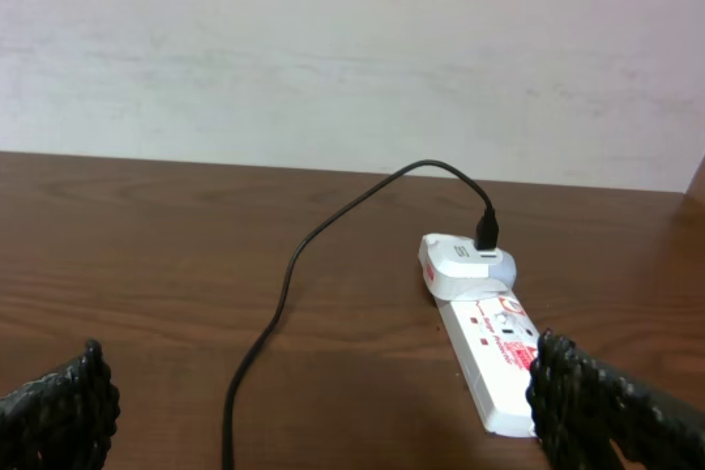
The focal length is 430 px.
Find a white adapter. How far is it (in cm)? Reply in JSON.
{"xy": [469, 274], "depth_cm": 32.9}
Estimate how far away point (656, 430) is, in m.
0.062
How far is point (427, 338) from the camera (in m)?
0.335
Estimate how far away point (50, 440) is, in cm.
7.5
